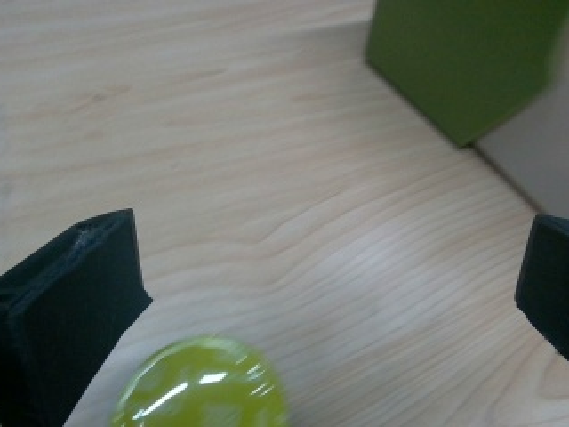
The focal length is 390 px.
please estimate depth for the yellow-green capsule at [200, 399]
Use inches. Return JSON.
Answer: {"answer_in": 4.7}
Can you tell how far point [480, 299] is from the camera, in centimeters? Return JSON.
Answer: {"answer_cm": 18.5}
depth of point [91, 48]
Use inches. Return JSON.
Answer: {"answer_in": 12.2}
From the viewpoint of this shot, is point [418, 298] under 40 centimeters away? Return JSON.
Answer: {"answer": true}
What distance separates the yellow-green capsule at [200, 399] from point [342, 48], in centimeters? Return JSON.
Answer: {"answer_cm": 30.0}
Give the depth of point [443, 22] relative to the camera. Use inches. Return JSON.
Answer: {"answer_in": 9.1}
